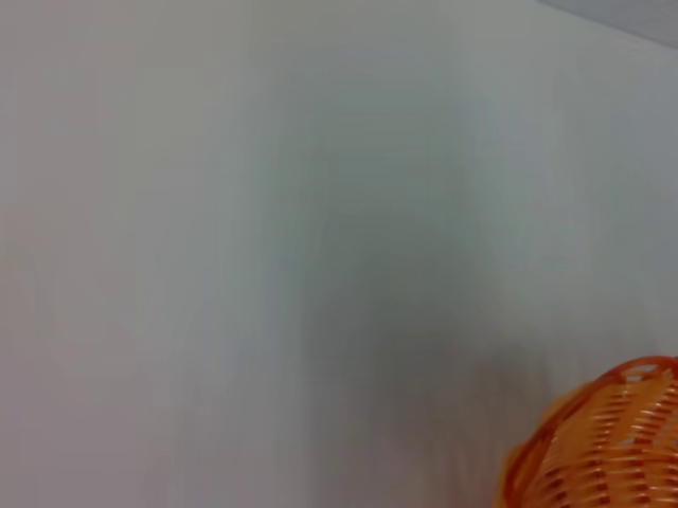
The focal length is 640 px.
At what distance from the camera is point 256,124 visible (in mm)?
252

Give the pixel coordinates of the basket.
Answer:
[609,445]

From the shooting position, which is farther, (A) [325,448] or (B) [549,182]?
(B) [549,182]

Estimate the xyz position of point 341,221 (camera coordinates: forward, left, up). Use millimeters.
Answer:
(255, -4, 14)

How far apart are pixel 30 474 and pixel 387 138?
187 mm

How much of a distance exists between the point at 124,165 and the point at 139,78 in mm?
36

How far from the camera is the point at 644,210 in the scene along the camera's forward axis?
1.173ft

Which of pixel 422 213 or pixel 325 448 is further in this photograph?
pixel 422 213

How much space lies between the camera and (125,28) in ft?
0.783

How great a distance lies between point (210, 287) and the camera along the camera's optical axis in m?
0.219

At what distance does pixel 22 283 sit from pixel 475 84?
0.758ft

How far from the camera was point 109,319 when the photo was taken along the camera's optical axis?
199 millimetres

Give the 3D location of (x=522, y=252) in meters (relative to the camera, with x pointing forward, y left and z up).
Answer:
(0.299, -0.088, 0.002)

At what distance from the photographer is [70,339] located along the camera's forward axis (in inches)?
7.54

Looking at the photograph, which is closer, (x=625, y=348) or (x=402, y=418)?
(x=402, y=418)

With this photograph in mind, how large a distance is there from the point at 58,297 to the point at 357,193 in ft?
0.400

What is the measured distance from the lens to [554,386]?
0.278 m

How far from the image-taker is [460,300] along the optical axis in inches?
10.67
